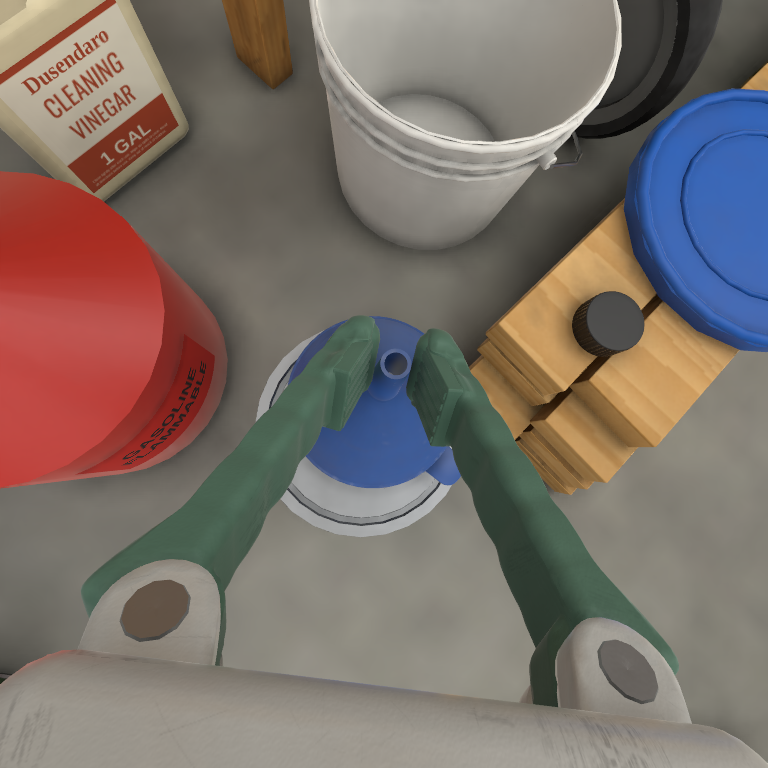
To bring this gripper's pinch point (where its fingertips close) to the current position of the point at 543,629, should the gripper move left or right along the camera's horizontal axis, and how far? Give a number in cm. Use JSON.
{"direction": "right", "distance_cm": 3.0}

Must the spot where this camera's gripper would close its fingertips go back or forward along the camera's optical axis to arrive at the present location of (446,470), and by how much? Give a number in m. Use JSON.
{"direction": "forward", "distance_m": 0.102}

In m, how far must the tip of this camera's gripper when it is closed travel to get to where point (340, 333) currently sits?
0.03

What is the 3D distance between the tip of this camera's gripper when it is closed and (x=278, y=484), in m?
0.08

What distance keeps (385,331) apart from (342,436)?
72 mm

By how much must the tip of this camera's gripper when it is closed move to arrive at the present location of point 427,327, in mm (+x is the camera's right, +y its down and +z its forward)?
(52, -62, 366)

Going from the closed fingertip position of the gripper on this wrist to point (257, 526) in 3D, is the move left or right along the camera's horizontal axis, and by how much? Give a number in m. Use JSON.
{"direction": "left", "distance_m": 0.034}

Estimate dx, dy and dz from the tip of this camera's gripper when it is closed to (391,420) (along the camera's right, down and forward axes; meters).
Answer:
(0.000, 0.031, 0.047)

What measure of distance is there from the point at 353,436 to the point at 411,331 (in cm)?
8.6

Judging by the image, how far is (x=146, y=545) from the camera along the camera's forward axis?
0.07 meters

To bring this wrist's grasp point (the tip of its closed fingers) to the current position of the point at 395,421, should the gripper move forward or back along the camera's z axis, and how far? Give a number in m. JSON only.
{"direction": "forward", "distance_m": 0.048}

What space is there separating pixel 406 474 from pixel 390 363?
0.10 meters

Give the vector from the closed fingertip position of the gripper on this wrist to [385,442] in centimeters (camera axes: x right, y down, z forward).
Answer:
(-0.3, 4.4, 5.9)

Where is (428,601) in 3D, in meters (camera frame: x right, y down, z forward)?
(0.052, 0.256, 0.492)

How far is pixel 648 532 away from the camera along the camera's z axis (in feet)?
1.74

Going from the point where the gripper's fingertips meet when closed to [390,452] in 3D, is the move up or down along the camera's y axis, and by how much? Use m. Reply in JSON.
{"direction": "down", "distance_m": 0.051}

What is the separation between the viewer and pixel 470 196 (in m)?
0.42

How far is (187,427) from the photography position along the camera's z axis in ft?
1.40

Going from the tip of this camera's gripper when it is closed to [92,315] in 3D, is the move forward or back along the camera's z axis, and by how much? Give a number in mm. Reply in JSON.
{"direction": "forward", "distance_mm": 112}

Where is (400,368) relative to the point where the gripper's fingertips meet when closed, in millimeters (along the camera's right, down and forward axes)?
(3, 4, 8)
